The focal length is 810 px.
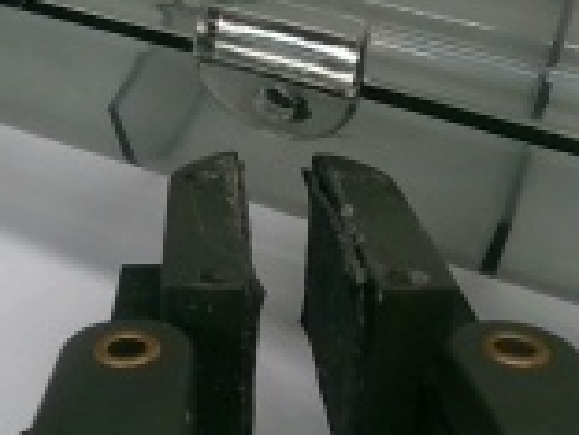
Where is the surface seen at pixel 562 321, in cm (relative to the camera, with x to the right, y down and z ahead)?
(4.1, 1.6, 12.4)

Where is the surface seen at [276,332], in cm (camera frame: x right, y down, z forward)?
(-0.2, 1.8, 12.5)

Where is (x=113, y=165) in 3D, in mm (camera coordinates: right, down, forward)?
(-32, -9, 145)

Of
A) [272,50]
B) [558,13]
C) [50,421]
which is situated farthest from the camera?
[558,13]

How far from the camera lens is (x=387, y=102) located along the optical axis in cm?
9.2

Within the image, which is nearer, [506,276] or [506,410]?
[506,410]

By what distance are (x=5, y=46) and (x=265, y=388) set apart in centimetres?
6.3

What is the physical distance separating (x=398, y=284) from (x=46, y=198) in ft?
0.296

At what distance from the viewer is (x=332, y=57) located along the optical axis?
0.301ft

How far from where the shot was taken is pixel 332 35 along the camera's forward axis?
0.091 metres

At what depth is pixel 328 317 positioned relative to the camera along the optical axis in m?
0.083

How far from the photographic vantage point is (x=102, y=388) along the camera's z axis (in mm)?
60

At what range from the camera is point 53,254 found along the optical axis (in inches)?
5.36

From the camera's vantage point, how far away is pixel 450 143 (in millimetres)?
94

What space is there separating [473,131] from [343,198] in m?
0.017

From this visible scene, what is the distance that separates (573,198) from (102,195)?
81 millimetres

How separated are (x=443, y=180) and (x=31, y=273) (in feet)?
0.242

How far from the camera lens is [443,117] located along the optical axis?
9.1 centimetres

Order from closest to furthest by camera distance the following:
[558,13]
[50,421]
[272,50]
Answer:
[50,421], [272,50], [558,13]

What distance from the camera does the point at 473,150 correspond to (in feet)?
0.306

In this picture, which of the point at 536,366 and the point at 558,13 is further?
the point at 558,13
